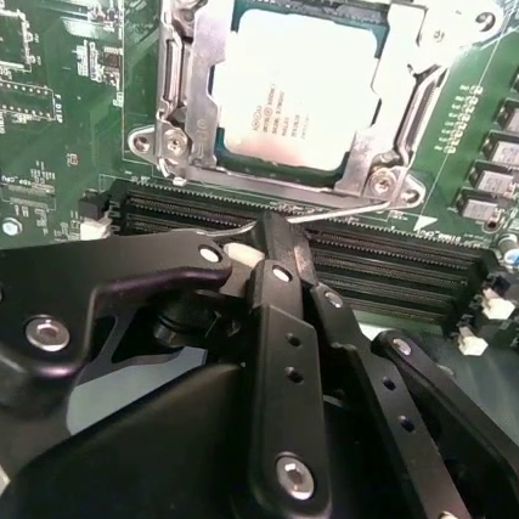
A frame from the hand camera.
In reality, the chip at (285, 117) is 5.0 cm wide.
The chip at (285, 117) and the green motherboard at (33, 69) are 8.4 cm apart.
